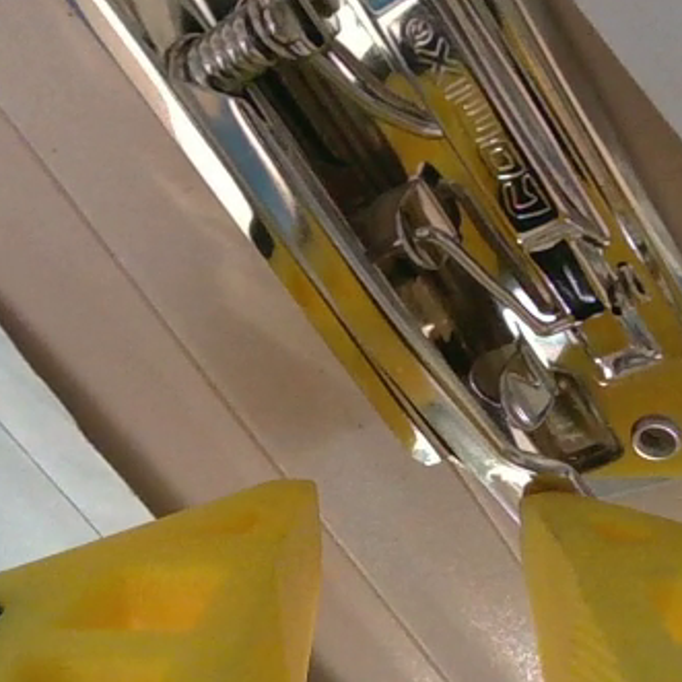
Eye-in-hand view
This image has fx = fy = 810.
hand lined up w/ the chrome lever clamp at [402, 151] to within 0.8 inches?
no

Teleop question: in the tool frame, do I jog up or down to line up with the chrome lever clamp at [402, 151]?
up

